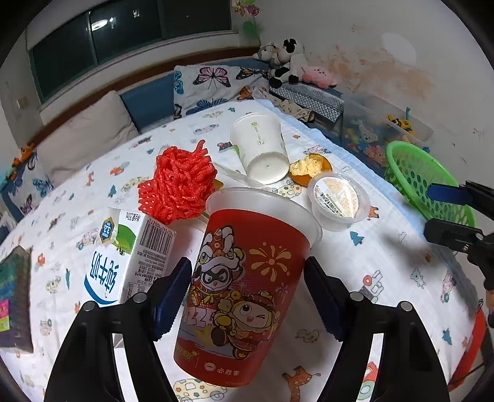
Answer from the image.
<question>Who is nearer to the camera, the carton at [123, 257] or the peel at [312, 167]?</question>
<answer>carton</answer>
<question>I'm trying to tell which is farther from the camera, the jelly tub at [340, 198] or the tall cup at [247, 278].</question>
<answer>jelly tub</answer>
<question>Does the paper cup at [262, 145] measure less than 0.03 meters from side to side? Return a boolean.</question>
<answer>False</answer>
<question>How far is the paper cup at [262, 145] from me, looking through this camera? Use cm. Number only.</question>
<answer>20.4</answer>
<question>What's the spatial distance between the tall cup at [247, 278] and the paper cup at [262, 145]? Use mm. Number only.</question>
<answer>156</answer>
